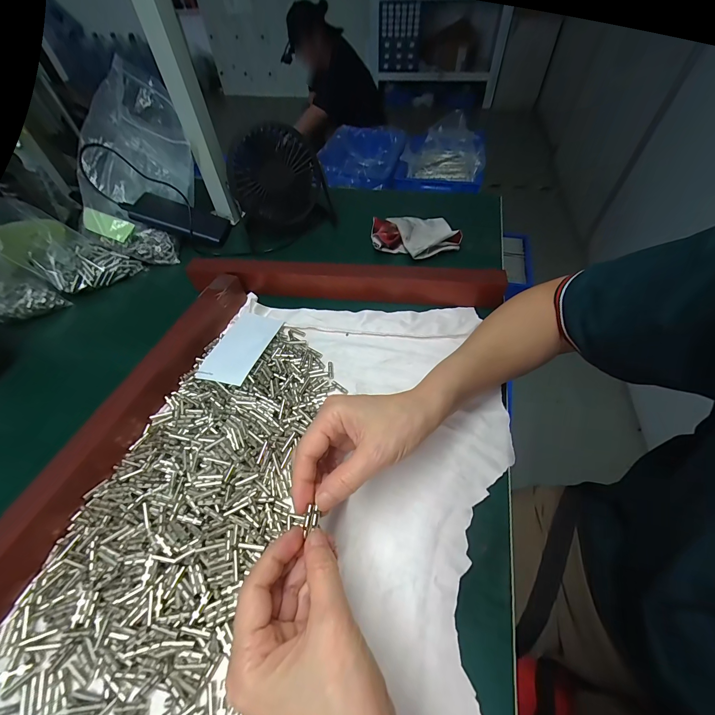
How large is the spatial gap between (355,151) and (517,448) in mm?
1371

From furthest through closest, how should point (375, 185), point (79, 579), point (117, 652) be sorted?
point (375, 185), point (79, 579), point (117, 652)

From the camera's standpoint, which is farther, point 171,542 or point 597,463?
point 597,463

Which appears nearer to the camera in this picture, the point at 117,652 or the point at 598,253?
the point at 117,652

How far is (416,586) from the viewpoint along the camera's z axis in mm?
223

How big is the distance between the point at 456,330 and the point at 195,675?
0.352m

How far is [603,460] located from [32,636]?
113.9 centimetres

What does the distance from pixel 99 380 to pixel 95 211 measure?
24.3 cm

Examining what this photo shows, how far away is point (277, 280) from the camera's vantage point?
411 millimetres

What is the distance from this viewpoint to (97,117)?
0.433 meters

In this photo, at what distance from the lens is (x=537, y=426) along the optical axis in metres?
0.935

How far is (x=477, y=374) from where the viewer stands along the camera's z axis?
0.861 feet

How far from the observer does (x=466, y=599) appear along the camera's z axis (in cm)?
21.7

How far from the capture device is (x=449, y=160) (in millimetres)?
1240

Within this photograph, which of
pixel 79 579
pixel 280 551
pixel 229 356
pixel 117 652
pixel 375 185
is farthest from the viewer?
pixel 375 185

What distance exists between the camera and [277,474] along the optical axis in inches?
10.82

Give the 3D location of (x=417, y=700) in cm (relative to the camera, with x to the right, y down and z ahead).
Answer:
(3.6, 20.6, 19.0)

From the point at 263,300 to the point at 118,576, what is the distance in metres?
0.299

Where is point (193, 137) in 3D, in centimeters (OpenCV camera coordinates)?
(-22.6, -30.3, 43.6)

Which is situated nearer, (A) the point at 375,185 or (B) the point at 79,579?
(B) the point at 79,579

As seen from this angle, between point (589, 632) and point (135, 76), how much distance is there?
886mm

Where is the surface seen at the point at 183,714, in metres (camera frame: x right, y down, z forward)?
(-0.106, 0.217, 0.192)

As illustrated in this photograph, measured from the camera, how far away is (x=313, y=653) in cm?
15.0
